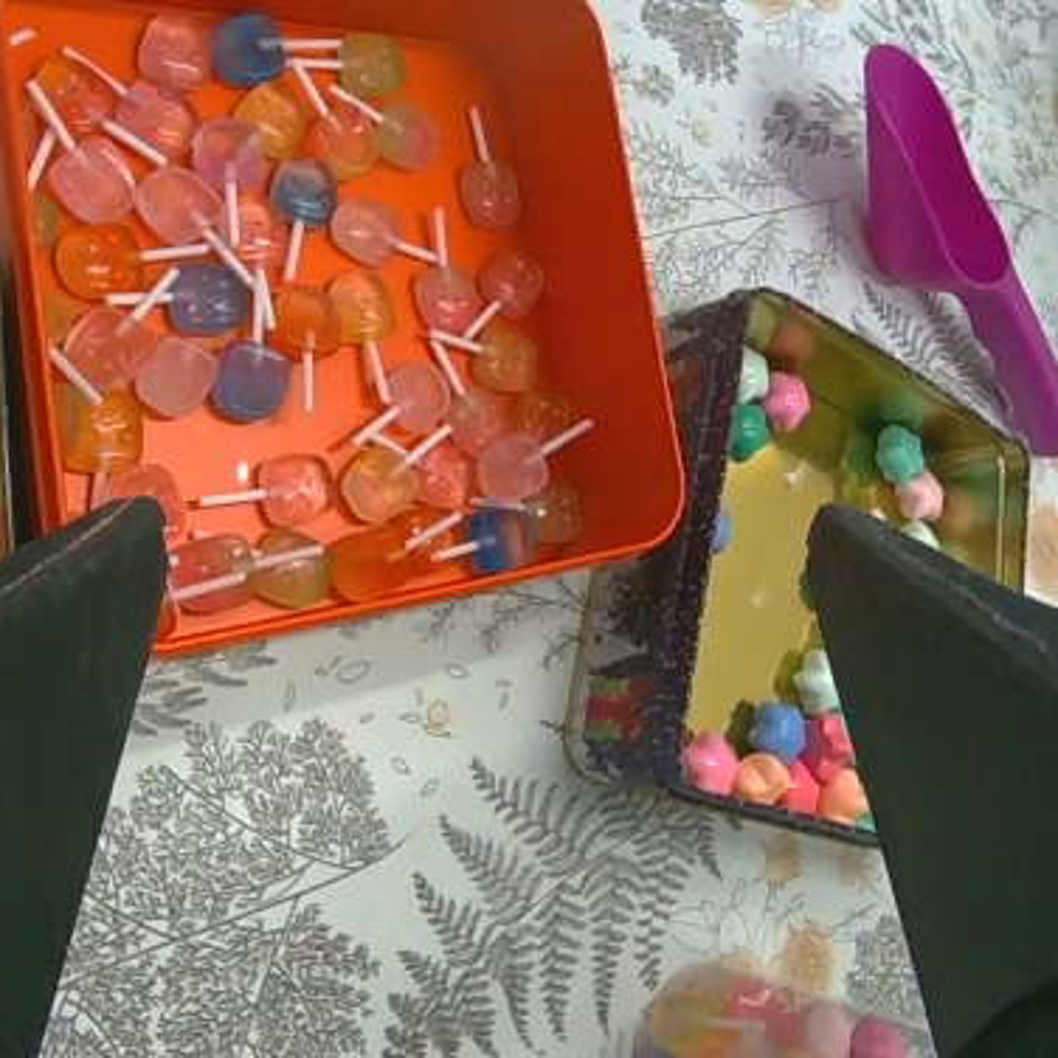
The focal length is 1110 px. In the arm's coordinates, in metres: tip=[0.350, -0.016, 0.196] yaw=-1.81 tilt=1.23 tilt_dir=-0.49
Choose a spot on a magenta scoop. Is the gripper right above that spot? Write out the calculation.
Magenta scoop: at (932, 229)
Going straight down, the gripper lands at: (110, 609)
Gap right in the image ≈ 0.309 m
Gap up in the image ≈ 0.170 m
Image right, in the arm's axes = (cos(yaw), sin(yaw)) = (cos(-1.81), sin(-1.81)) = (-0.237, -0.972)
Image up, in the arm's axes = (-sin(yaw), cos(yaw)) = (0.972, -0.237)
Move = gap right * image right + gap up * image up = 0.309 * (-0.237, -0.972) + 0.170 * (0.972, -0.237) = (0.092, -0.341) m
New position = tip + move = (0.350, -0.016) + (0.092, -0.341) = (0.442, -0.357) m
Length of the move = sqrt(0.092^2 + (-0.341)^2) = 0.353 m
Lined up (within 0.02 m)? 0.353 >= 0.02, so no
